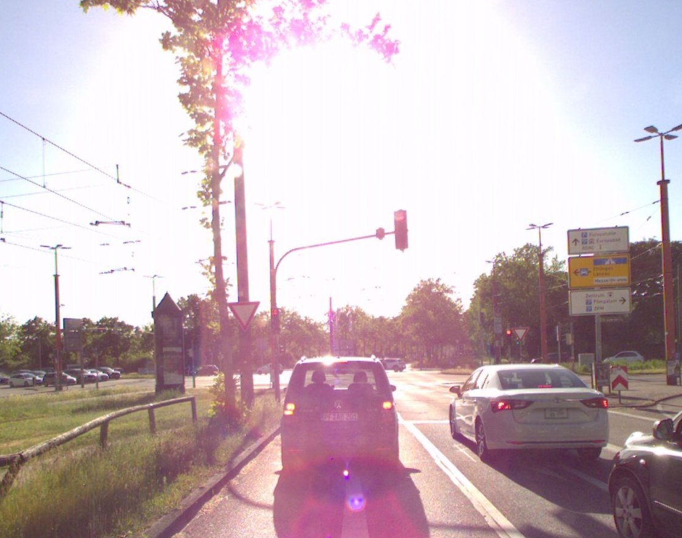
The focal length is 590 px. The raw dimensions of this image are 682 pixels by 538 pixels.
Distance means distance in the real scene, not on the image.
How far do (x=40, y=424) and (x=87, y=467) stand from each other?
32.9 feet

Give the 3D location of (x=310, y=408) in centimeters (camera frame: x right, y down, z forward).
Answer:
(-43, 191, 790)

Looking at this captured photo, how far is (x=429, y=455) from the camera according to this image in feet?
29.9

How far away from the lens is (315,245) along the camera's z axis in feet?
59.6

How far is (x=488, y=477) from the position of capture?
24.2 feet

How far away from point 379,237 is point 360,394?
996 cm

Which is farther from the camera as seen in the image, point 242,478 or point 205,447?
point 205,447

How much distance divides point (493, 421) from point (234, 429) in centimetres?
566

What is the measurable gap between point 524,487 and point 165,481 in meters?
4.23

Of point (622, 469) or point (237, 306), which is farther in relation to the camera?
point (237, 306)

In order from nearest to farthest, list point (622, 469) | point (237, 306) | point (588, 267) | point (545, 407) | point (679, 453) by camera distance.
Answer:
point (679, 453)
point (622, 469)
point (545, 407)
point (237, 306)
point (588, 267)

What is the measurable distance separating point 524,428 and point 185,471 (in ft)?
15.1

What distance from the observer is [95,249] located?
78.8 ft

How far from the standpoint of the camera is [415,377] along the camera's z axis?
151ft

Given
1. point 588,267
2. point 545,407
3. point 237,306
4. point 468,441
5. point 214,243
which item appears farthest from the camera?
point 588,267

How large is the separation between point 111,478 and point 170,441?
11.0ft

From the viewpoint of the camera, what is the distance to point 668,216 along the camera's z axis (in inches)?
1182

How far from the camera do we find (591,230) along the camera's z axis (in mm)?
22753

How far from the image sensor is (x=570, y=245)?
2281cm

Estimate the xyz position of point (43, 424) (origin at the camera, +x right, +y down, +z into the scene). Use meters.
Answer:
(-7.36, 3.79, 13.92)

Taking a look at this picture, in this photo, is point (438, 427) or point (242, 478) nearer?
point (242, 478)

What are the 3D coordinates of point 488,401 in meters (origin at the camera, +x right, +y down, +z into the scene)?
(2.15, 1.94, 8.47)

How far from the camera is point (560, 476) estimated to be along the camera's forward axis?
7.25 meters
